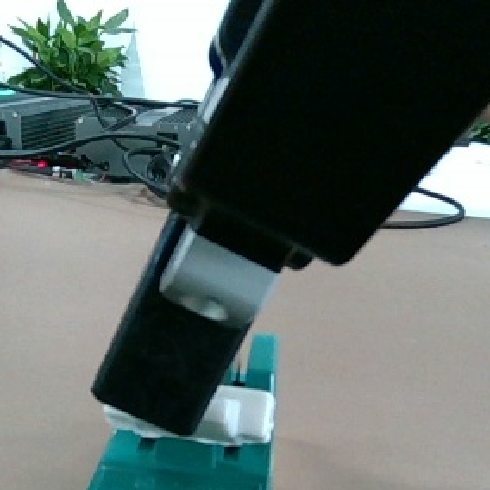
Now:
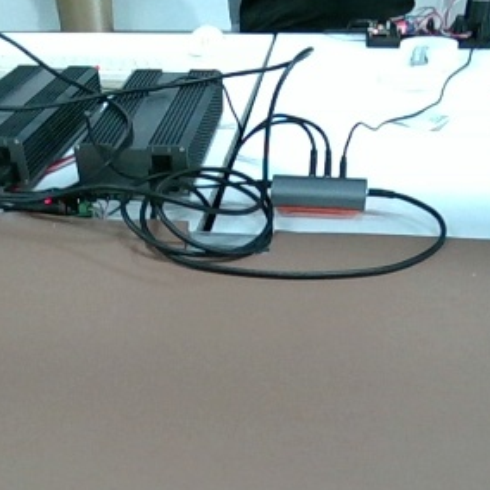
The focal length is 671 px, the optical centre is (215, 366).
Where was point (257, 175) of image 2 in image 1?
hidden
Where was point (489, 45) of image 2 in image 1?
[466, 146]
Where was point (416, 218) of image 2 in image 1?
[434, 203]
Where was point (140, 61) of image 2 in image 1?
hidden
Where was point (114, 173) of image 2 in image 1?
[116, 142]
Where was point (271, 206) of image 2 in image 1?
hidden
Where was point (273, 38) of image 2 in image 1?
hidden
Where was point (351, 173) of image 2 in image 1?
hidden
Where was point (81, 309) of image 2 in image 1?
[76, 226]
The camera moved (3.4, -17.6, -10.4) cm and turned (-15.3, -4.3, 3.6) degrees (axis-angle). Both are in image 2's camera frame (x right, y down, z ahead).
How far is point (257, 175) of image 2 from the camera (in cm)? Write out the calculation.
Same point in image 1: hidden, so can't triangulate
Depth by eye ≈ 74.4 cm
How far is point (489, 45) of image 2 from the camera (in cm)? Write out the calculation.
Same point in image 1: (466, 146)
Lens distortion: small
Without the rotation = (466, 146) rotated by (15.3, 4.3, -3.6) degrees = (544, -111)
Shift in y = -111 - 45 = -156 px
Pixels from centre = -111 - 366 = -477 px
Depth = (focal length · move down - pixels from centre · move ahead) / shift = (671 · (-17.6) - (-477) · (-10.4)) / (-156) = (-11809.6 - 4960.8) / (-156) = -16770.4 / (-156) = 107.5 cm
